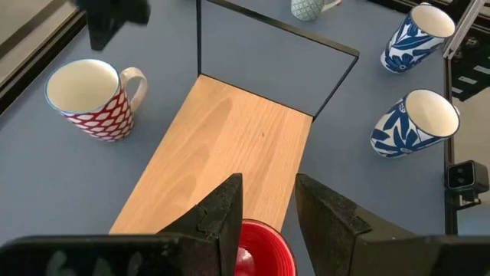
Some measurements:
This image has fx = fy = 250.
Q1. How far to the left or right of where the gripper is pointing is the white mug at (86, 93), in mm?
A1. 211 millimeters to the left.

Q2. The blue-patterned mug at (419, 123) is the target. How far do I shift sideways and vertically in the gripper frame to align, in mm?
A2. 242 millimeters to the right, 44 millimeters down.

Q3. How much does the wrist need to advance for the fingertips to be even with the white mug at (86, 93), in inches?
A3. 8.2 inches.

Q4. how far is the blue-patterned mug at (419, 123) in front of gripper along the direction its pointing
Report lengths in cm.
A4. 25.3 centimeters.

